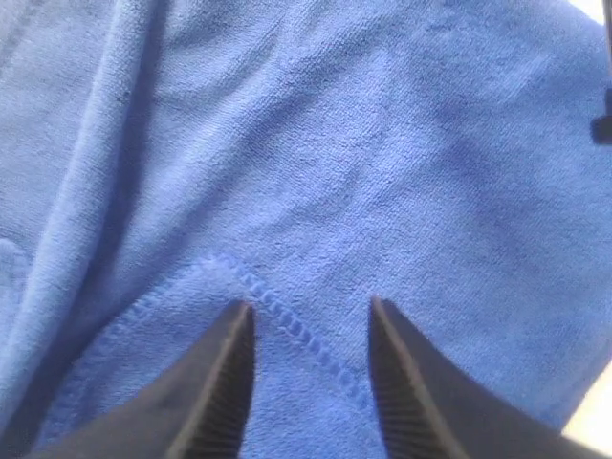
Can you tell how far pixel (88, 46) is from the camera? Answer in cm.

18.6cm.

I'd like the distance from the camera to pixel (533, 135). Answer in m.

0.185m.

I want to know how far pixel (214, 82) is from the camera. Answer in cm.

18.1cm.

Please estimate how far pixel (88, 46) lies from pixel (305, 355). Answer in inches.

5.7in.

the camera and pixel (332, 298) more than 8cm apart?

Yep.

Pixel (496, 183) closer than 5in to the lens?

Nope.

